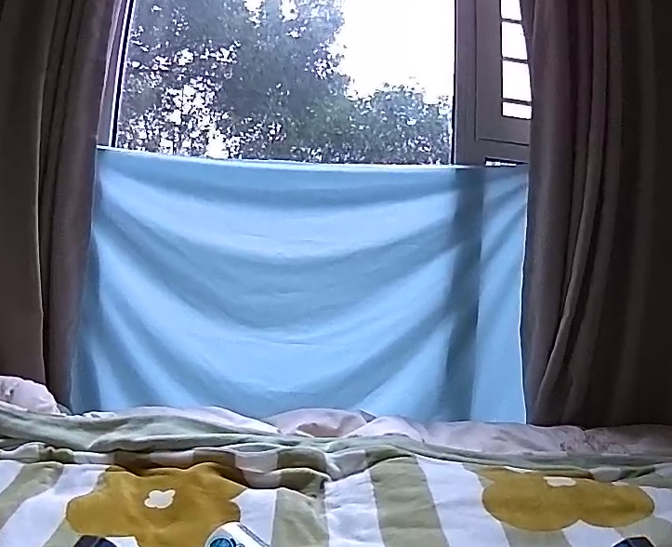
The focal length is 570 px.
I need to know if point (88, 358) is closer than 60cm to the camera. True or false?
False

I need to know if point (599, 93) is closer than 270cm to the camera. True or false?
True

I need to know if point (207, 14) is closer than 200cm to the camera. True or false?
True

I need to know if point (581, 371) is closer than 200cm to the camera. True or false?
True

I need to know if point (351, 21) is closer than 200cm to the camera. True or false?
True

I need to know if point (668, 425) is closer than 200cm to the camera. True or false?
True

